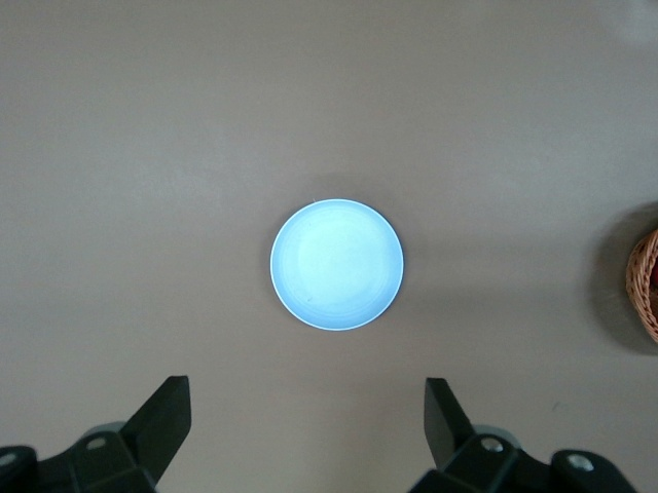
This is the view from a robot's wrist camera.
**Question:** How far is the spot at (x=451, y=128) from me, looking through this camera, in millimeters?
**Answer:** roughly 601 mm

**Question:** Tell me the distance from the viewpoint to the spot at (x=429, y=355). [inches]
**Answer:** roughly 25 in

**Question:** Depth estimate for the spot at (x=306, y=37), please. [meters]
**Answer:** roughly 0.58 m

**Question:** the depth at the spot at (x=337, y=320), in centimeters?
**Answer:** roughly 62 cm

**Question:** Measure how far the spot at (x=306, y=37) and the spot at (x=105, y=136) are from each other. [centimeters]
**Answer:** roughly 34 cm

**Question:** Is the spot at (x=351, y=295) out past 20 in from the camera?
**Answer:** yes

